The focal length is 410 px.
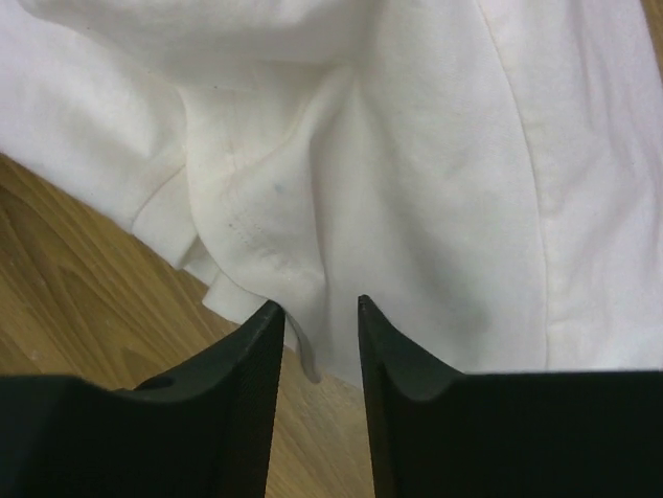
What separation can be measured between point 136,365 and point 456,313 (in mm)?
147

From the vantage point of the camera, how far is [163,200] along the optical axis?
5.49 inches

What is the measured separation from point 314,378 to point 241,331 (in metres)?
0.085

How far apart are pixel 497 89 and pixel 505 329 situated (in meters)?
0.076

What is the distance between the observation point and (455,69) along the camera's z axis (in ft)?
0.336

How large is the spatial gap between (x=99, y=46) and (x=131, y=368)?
0.448ft

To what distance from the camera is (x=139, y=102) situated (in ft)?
0.459

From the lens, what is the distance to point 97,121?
0.137m

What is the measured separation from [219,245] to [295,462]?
0.121 meters

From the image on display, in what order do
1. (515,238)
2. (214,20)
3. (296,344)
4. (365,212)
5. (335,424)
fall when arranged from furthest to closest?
(335,424), (296,344), (365,212), (515,238), (214,20)

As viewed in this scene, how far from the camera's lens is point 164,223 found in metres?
0.139

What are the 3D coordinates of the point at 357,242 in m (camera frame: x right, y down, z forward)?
(0.009, -0.002, 0.150)

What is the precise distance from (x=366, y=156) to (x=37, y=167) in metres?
0.107

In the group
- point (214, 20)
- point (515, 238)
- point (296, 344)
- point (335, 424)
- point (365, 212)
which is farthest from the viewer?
point (335, 424)

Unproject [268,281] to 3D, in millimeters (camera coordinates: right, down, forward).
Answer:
(-22, 12, 145)

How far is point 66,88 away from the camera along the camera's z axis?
0.133 metres

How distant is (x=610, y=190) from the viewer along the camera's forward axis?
122 mm

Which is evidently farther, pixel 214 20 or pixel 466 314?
pixel 466 314

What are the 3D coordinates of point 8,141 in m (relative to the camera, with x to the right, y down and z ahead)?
(-0.102, -0.034, 0.129)

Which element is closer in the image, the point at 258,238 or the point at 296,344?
the point at 258,238

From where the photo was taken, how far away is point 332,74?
0.129m

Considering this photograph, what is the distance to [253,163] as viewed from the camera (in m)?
0.141

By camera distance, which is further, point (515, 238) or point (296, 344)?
point (296, 344)
